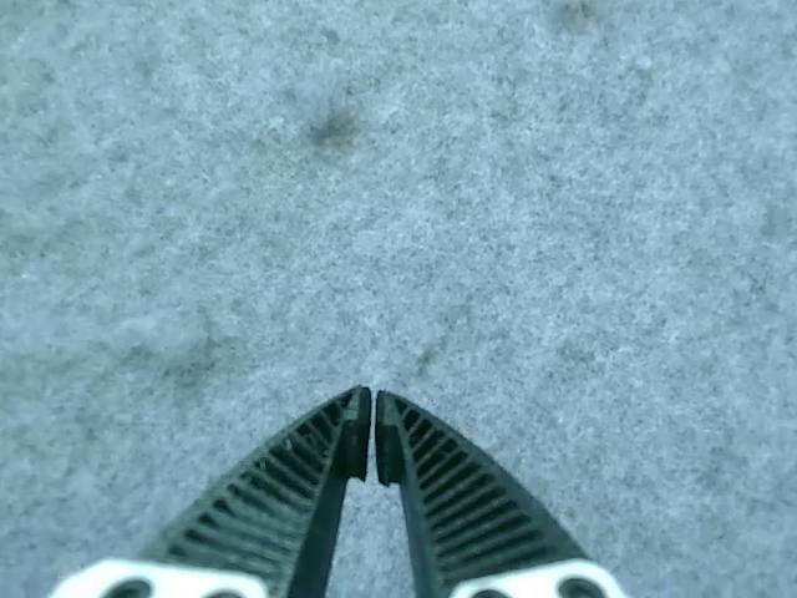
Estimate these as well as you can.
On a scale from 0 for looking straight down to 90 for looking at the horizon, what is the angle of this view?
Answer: 19°.
